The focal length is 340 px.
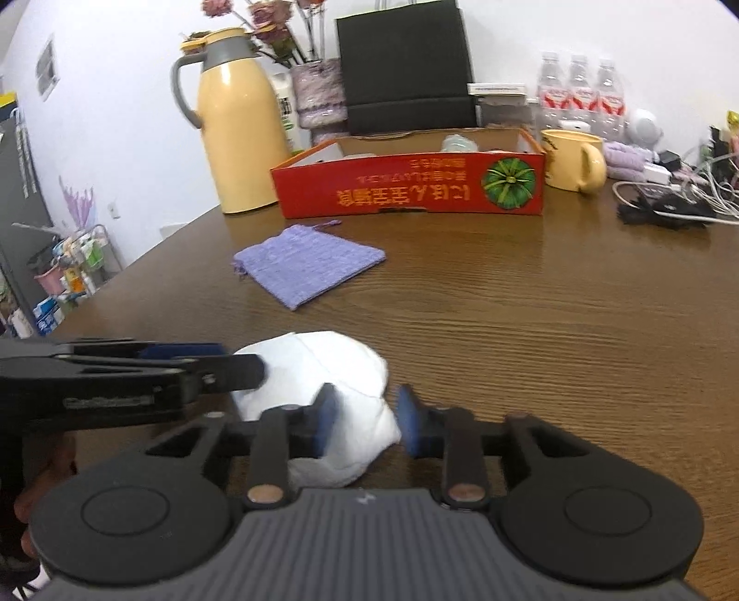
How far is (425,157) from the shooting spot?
33.2 cm

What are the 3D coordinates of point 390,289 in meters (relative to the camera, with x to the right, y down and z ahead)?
(0.015, -0.016, 0.261)

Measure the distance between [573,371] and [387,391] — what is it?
105 mm

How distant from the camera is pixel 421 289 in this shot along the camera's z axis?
9.95 inches

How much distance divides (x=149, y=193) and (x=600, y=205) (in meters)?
1.431

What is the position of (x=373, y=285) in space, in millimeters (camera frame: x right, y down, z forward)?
(3, -19, 268)

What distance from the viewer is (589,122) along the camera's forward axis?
1.597 feet

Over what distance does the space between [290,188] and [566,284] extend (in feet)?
1.072

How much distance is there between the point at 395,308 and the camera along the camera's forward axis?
23.9 centimetres

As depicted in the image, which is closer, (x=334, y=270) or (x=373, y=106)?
(x=334, y=270)

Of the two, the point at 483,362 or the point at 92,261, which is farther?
the point at 92,261

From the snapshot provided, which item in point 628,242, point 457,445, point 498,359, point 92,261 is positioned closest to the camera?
point 457,445

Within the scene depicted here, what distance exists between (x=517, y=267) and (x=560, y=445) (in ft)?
0.691

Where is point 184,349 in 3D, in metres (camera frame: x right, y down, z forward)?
(-0.098, 0.021, 0.162)

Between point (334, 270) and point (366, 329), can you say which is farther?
point (334, 270)

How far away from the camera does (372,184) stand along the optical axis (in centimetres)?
37.0

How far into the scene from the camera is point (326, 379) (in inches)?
6.13

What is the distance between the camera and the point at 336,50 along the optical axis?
0.584 metres

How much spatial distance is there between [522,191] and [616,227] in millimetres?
116

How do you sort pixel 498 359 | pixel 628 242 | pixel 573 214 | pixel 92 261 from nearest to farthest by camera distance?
pixel 498 359, pixel 628 242, pixel 573 214, pixel 92 261

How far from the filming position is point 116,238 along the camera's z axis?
137.3 centimetres

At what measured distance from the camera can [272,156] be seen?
481mm

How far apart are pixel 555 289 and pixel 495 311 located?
5.6cm
